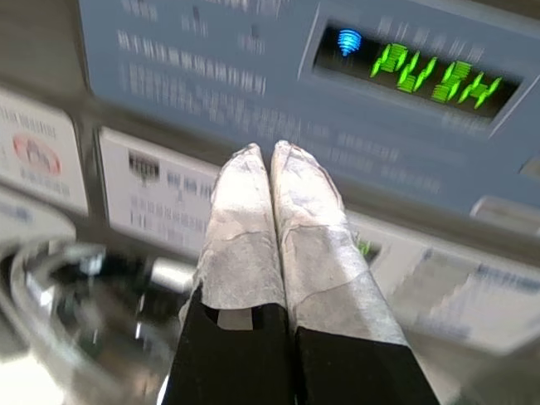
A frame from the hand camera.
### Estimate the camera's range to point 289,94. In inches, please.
8.7

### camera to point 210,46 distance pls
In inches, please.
8.3

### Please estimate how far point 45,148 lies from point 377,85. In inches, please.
8.2

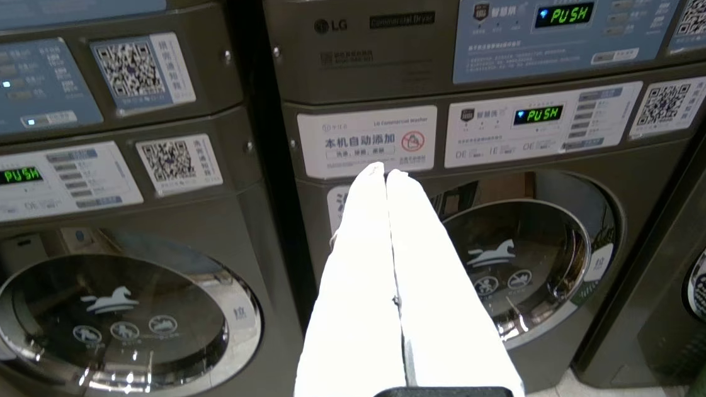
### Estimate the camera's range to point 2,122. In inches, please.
19.8

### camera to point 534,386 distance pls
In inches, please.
45.7

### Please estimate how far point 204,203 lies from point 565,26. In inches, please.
21.7

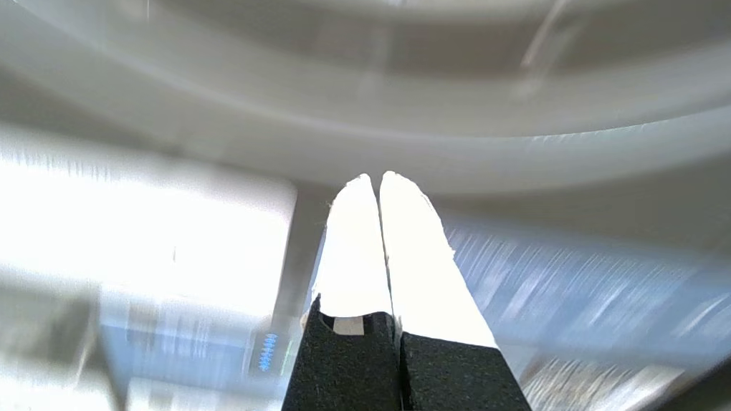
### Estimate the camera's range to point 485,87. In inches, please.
7.6

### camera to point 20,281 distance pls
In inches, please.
10.4

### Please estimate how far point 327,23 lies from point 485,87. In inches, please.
2.7

